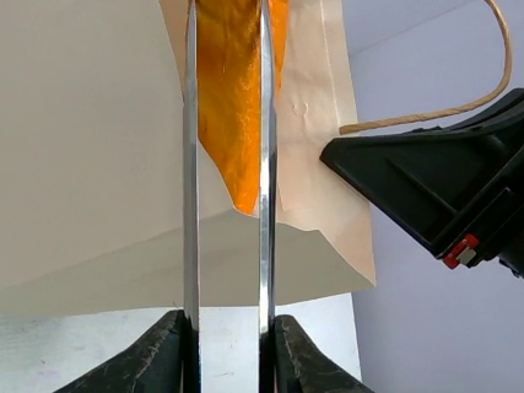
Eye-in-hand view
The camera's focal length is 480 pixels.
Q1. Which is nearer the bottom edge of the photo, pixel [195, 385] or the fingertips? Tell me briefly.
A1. Pixel [195, 385] is nearer the bottom of the photo than the fingertips.

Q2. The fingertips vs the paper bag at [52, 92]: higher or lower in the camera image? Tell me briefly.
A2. The fingertips are lower in the camera image.

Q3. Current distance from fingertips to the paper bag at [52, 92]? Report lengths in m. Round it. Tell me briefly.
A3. Something like 0.17 meters.

